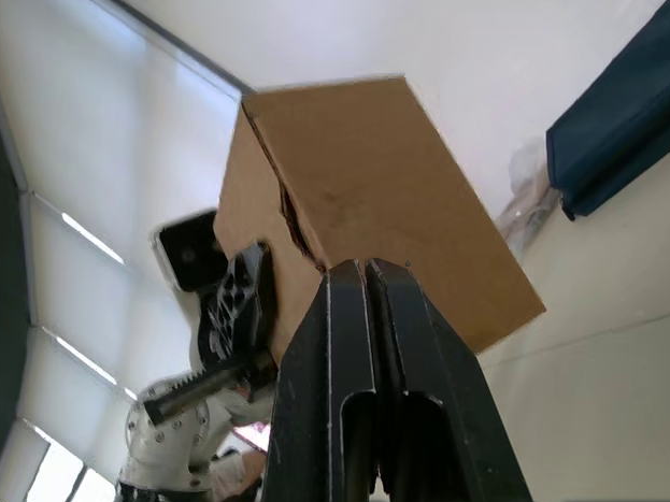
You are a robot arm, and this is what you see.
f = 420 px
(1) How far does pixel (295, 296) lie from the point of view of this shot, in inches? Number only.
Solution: 5.5
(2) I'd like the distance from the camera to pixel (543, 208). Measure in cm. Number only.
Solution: 54.0
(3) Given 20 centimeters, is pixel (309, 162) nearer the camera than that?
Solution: Yes
